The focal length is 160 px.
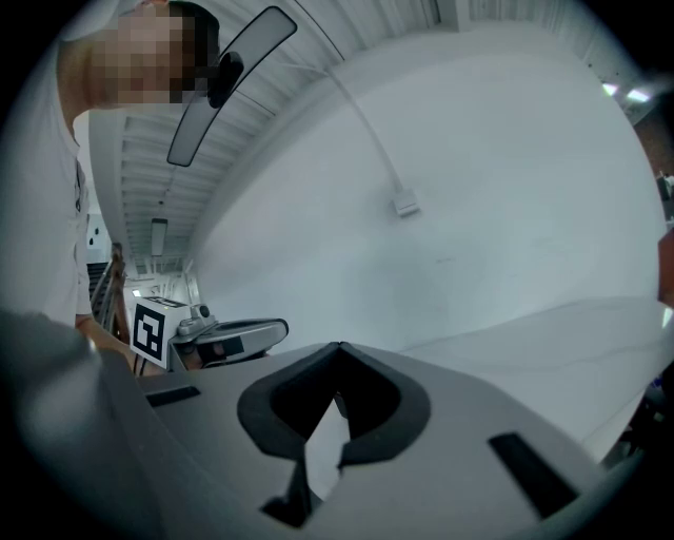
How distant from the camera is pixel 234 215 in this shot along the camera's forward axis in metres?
1.246

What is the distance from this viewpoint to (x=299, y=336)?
3.018ft

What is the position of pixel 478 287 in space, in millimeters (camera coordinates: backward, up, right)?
(-475, -78, 516)

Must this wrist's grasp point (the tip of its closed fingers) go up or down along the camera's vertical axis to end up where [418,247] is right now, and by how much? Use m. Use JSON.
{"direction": "up", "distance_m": 0.126}

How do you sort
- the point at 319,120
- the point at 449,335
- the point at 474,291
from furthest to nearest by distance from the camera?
1. the point at 319,120
2. the point at 449,335
3. the point at 474,291

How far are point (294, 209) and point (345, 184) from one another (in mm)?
341

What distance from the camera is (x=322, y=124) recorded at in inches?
29.62

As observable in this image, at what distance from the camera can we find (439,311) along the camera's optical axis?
549mm

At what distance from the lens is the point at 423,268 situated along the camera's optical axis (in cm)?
57.3

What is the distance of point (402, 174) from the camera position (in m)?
0.582

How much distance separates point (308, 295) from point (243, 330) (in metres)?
0.703

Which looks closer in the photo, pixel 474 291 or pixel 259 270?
pixel 474 291

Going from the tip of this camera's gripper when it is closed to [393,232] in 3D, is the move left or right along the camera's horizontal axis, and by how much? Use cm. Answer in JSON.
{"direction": "right", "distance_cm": 22.8}

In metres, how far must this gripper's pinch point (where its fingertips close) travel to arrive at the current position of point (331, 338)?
0.771

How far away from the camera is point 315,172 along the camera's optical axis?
0.791 m

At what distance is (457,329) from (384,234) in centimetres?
48.4

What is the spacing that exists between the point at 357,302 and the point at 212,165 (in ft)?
6.199

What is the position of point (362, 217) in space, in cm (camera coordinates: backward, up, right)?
(-68.1, 21.4, 10.4)

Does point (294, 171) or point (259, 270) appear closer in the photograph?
point (294, 171)

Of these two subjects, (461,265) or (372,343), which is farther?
(372,343)

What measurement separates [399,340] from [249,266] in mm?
1139

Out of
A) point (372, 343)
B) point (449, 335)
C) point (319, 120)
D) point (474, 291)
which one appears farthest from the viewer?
point (319, 120)

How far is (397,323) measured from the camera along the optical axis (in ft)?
2.074

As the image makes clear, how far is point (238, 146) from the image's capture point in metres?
1.143

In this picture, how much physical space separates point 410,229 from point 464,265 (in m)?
0.249

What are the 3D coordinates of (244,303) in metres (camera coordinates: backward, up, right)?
(-1.222, -0.315, -0.803)

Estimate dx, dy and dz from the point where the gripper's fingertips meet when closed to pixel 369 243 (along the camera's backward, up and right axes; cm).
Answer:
(-56.8, 15.3, 13.6)
